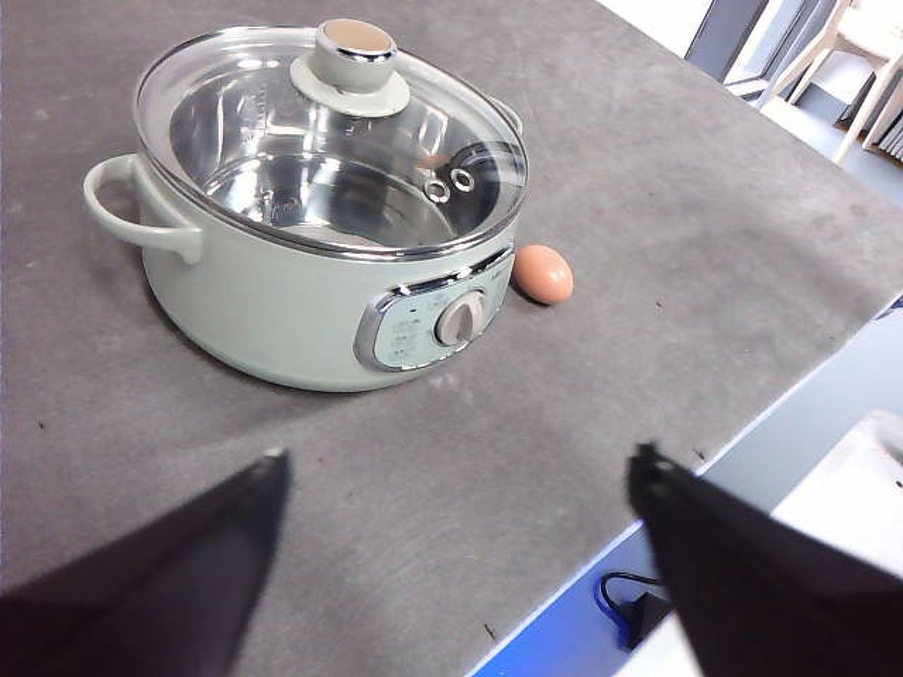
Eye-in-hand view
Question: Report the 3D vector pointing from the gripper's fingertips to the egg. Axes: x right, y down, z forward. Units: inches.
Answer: 2.7, -3.2, 15.9

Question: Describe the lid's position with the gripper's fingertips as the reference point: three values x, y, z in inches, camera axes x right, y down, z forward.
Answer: -5.1, -6.7, 13.3

